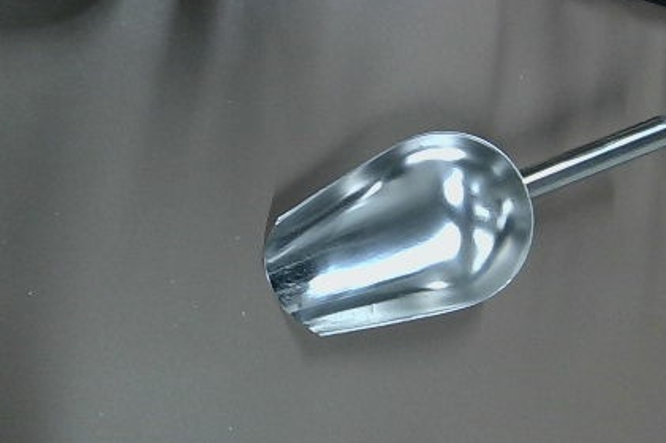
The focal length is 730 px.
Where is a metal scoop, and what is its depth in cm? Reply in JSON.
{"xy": [423, 230], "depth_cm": 41.0}
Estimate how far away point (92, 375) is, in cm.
39.2
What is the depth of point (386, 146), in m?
0.435
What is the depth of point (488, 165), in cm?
40.6
